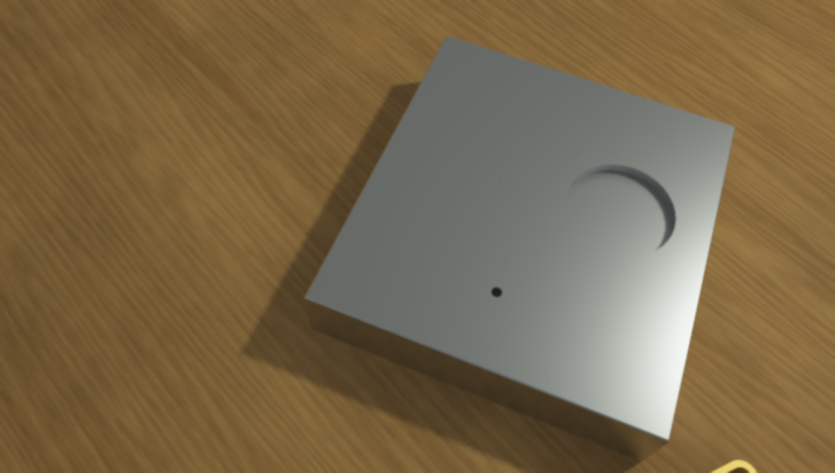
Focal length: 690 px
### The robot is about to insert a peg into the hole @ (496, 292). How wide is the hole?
Roughly 0.4 cm

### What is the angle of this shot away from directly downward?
Roughly 31°

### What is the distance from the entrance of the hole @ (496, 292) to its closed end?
Roughly 0.6 cm

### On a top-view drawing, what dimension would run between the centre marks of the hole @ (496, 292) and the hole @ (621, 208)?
Roughly 6.7 cm

